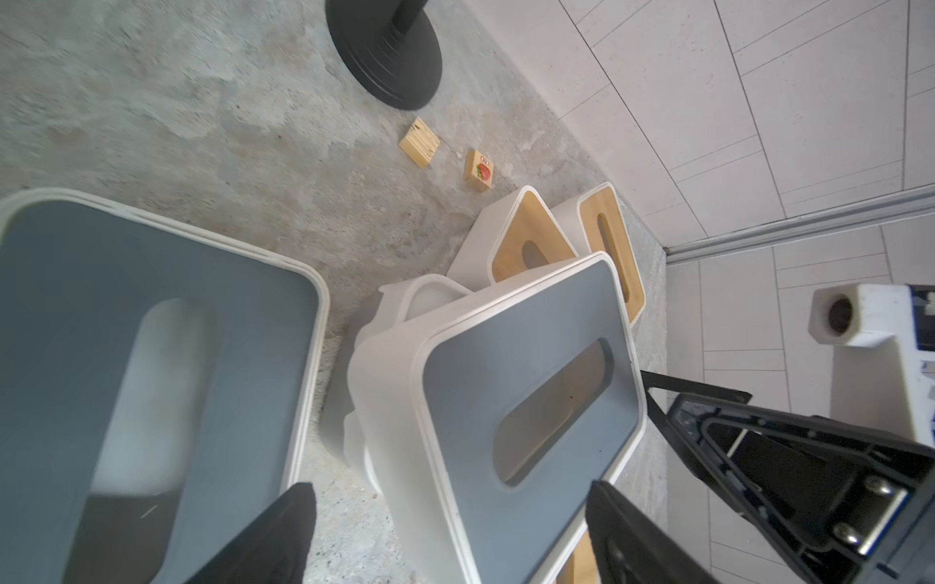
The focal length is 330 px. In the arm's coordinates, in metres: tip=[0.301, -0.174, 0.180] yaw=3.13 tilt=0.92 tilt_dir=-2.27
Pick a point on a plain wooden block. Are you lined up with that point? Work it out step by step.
Plain wooden block: at (420, 142)
Where the gripper would land if lowered straight down: (392, 466)
Gap right in the picture ≈ 0.082 m
Gap up in the picture ≈ 0.227 m
Picture right, in the arm's axes = (cos(yaw), sin(yaw)) = (cos(3.13), sin(3.13)) = (-1.000, 0.012)
Picture up, in the arm's axes = (-sin(yaw), cos(yaw)) = (-0.012, -1.000)
Move = gap right × picture right + gap up × picture up = 0.082 × (-1.000, 0.012) + 0.227 × (-0.012, -1.000) = (-0.085, -0.226) m
New position = tip + move = (0.301, -0.174) + (-0.085, -0.226) = (0.216, -0.400) m
Length of the move = √((-0.085)² + (-0.226)²) = 0.241 m
Lined up (within 0.02 m)? 0.241 ≥ 0.02, so no
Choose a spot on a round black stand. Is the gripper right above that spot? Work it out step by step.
Round black stand: at (384, 39)
Where the gripper would land if lowered straight down: (392, 466)
Gap right in the picture ≈ 0.041 m, after correcting for the viewing angle (in raw pixels, the point is left of the landing spot)
Gap up in the picture ≈ 0.303 m
Picture right, in the arm's axes = (cos(yaw), sin(yaw)) = (cos(3.13), sin(3.13)) = (-1.000, 0.012)
Picture up, in the arm's axes = (-sin(yaw), cos(yaw)) = (-0.012, -1.000)
Move = gap right × picture right + gap up × picture up = 0.041 × (-1.000, 0.012) + 0.303 × (-0.012, -1.000) = (-0.045, -0.303) m
New position = tip + move = (0.301, -0.174) + (-0.045, -0.303) = (0.256, -0.477) m
Length of the move = √((-0.045)² + (-0.303)²) = 0.306 m
Lined up (within 0.02 m)? 0.306 ≥ 0.02, so no
